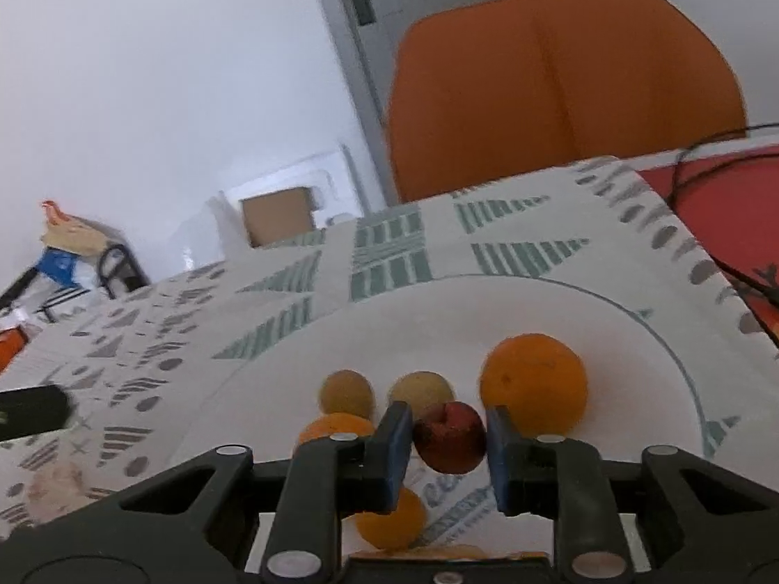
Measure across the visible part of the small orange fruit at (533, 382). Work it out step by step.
Real span ~ 4.2 cm
Edge pixels: (492, 350), (580, 418)
Apparent span = sqrt((580 - 492)**2 + (418 - 350)**2) = 111 px
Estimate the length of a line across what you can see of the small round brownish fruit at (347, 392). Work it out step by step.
Real span ~ 2.5 cm
Edge pixels: (320, 389), (374, 396)
Apparent span = sqrt((374 - 320)**2 + (396 - 389)**2) = 54 px
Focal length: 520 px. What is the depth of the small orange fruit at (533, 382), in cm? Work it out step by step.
Depth = focal length * real span / apparent span = 520 * 4.2 / 111 = 19.7 cm
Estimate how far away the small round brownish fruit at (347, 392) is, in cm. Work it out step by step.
Depth = focal length * real span / apparent span = 520 * 2.5 / 54 = 24.1 cm
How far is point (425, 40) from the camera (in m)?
0.62
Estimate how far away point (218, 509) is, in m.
0.07
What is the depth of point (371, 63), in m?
1.47
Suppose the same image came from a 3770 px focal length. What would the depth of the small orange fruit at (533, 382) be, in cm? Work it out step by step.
Depth = focal length * real span / apparent span = 3770 * 4.2 / 111 = 142.6 cm
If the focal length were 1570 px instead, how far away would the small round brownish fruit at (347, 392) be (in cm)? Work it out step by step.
Depth = focal length * real span / apparent span = 1570 * 2.5 / 54 = 72.7 cm
